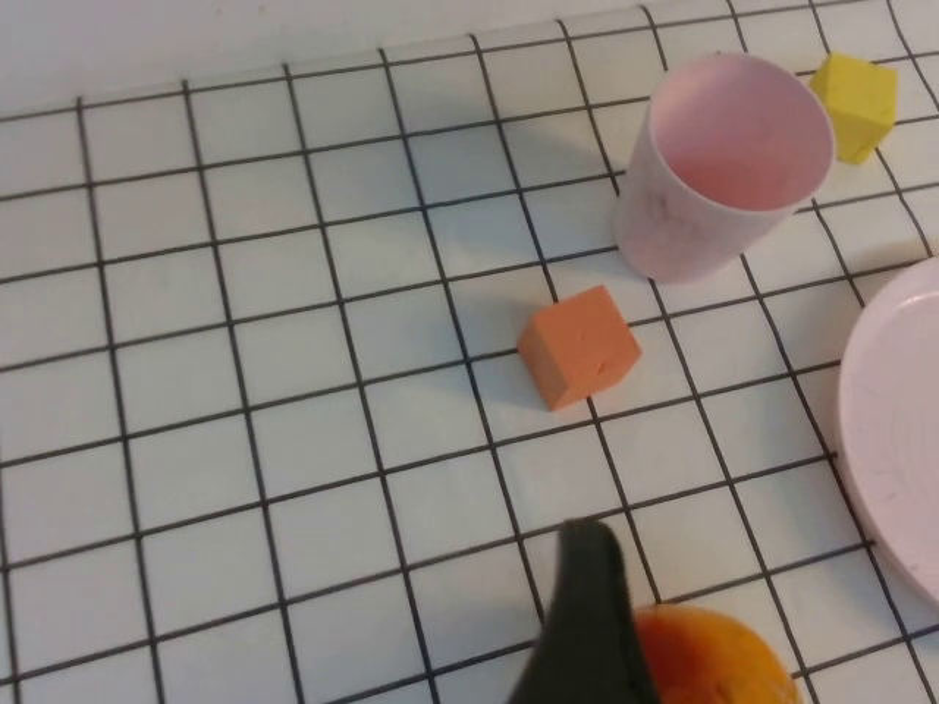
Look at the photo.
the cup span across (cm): 7.2
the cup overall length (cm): 10.2
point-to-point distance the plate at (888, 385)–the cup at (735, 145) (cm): 13.0
